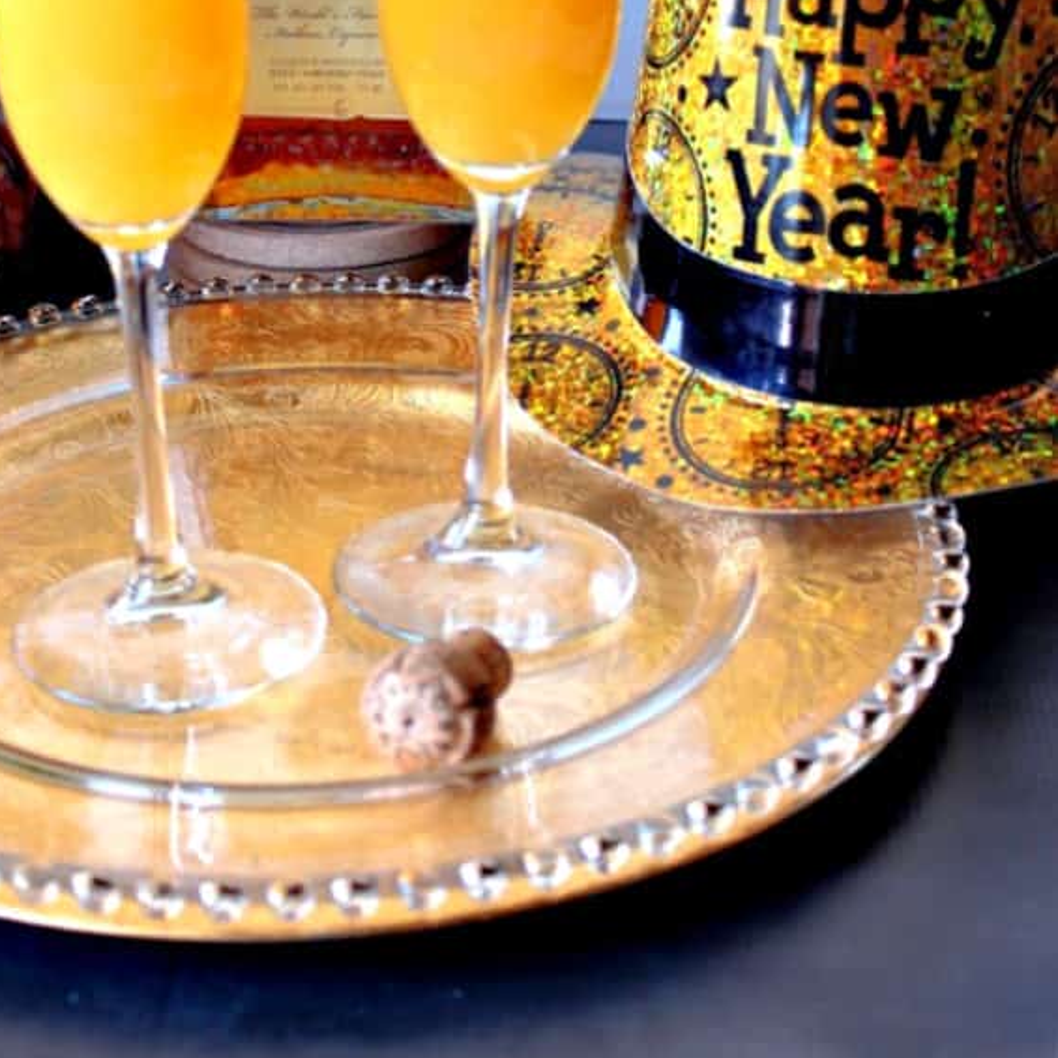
Question: the depth at the champagne flute at (128, 135)? [cm]
Answer: 77.3 centimetres

Question: Could you tell me how long the glass stem at (491, 384) is in the real world? [cm]
Answer: 8.7 centimetres

